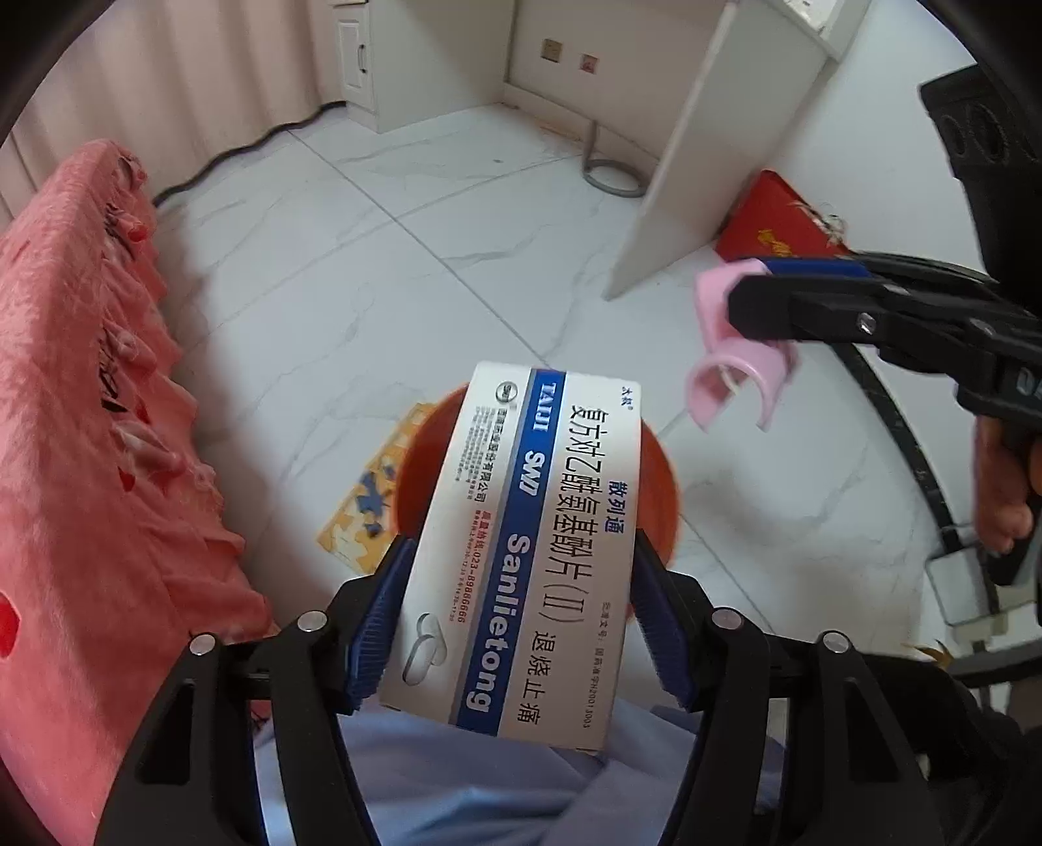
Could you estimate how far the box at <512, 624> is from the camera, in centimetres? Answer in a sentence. The box at <512, 624> has a depth from the camera of 8.9 cm.
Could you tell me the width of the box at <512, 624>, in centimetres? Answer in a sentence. The real-world width of the box at <512, 624> is close to 5.5 cm.
